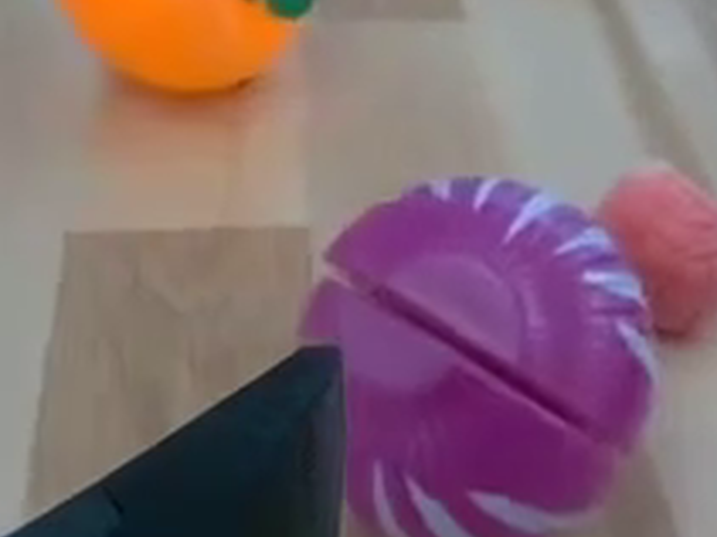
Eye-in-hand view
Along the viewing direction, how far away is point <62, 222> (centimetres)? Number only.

22.1

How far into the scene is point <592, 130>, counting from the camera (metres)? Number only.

0.248

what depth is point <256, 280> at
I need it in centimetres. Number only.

21.1

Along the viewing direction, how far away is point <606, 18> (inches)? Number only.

11.1

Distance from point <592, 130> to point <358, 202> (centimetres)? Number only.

6.0

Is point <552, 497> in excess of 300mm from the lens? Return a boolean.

false

